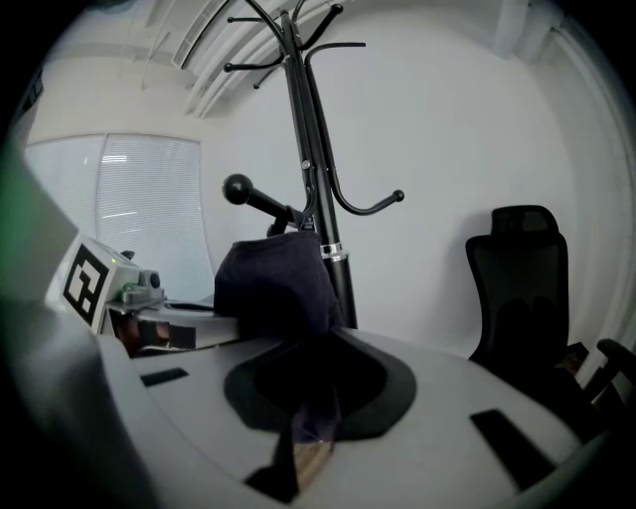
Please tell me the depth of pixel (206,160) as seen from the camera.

1.315 m

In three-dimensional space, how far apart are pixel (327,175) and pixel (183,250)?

1.689 m

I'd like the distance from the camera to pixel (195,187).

1.257 m

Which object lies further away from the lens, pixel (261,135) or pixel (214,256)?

Pixel (214,256)

